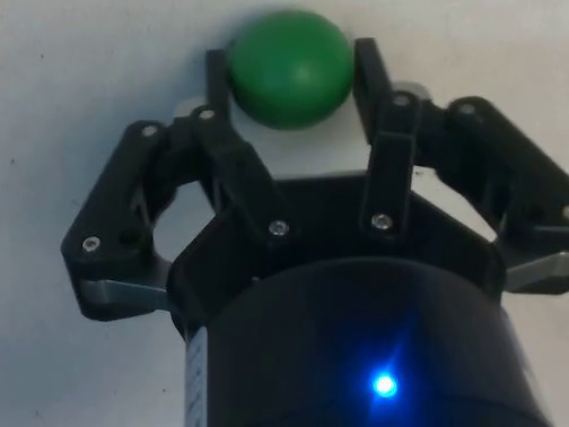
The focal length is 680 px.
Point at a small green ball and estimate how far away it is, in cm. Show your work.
Location: (291, 59)
Endpoints: (230, 69), (352, 69)
Size in the image = 352 - 230 = 122 px
Physical size ≈ 4.2 cm
Depth = focal length · physical size / size in the image = 680 · 4.2 / 122 = 23.4 cm
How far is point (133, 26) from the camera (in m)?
0.252
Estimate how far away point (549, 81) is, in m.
0.284
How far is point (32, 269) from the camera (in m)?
0.328
